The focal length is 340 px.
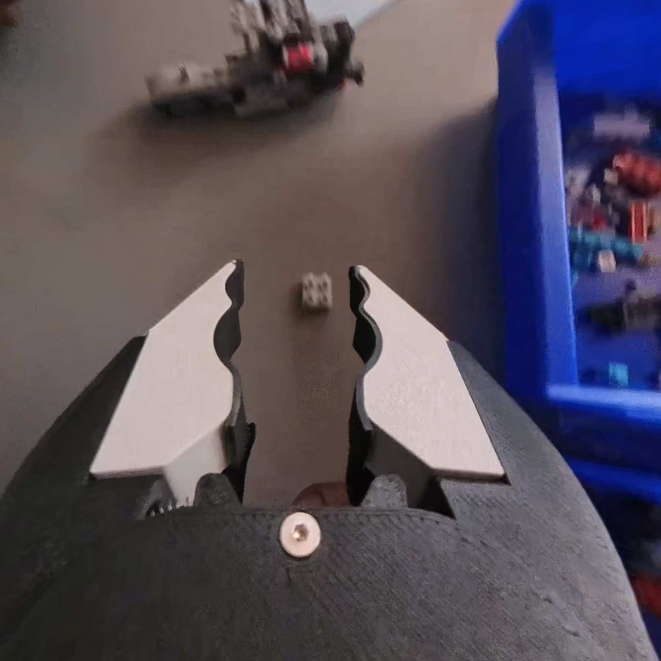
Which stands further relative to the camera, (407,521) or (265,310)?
(265,310)

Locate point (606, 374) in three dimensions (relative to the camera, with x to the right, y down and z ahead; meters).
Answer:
(0.141, 0.020, 0.192)

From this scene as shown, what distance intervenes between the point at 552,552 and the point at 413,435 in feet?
0.085

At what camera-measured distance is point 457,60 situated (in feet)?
0.709

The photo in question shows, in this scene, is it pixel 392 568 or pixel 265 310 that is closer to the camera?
pixel 392 568

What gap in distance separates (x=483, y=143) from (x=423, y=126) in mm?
39

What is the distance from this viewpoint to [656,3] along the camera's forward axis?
0.555ft

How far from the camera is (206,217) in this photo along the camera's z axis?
19.3 centimetres

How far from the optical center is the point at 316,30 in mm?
174

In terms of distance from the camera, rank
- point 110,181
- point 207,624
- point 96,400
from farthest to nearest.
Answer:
point 110,181, point 96,400, point 207,624

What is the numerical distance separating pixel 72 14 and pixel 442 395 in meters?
0.323

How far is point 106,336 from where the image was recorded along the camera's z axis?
0.598ft

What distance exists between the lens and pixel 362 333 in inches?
4.30

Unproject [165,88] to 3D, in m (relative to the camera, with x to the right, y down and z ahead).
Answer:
(-0.097, -0.142, 0.178)

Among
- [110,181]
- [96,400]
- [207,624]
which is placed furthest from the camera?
[110,181]

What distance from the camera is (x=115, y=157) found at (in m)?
0.191

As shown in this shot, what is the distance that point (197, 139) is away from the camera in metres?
0.196

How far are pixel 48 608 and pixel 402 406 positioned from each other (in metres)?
0.065

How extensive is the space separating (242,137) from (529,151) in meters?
0.157

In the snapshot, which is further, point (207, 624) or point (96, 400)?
point (96, 400)

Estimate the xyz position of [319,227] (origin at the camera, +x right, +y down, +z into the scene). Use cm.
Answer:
(-0.7, -6.3, 19.9)

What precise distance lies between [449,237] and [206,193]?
0.488 feet

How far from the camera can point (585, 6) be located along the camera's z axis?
0.169 metres
